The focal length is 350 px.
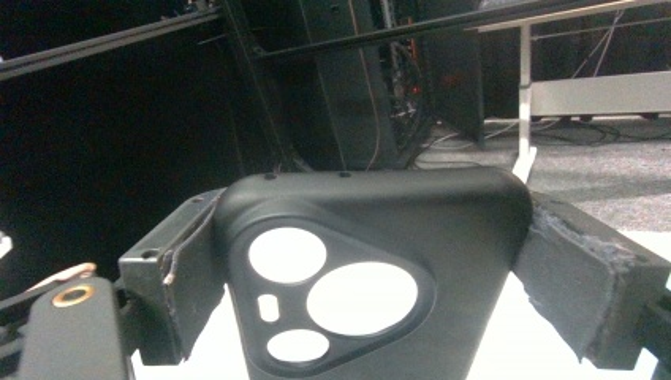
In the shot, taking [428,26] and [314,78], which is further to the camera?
[314,78]

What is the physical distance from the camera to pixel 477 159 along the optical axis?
1817 mm

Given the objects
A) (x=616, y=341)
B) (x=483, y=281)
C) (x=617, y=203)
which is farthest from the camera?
(x=617, y=203)

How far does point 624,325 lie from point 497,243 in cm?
2.8

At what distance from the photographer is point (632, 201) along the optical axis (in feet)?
4.280

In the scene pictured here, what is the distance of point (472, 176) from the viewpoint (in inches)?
3.24

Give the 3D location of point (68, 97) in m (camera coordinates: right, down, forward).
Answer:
(-0.751, -0.259, 0.964)

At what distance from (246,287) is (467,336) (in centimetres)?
6.5

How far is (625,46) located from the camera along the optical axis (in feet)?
4.620

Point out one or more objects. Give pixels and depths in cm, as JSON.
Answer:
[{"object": "black phone case", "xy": [372, 276], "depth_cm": 8.7}]

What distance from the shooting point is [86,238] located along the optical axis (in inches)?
39.99

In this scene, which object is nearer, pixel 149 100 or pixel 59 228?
pixel 59 228

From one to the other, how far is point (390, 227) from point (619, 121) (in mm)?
2246

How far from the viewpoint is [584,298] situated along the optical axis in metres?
0.071

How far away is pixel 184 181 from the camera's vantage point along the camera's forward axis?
1.319m

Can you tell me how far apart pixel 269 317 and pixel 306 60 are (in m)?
1.413

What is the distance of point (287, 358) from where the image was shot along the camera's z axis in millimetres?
96

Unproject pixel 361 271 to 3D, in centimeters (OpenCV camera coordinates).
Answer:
(0.7, 2.1, 8.6)
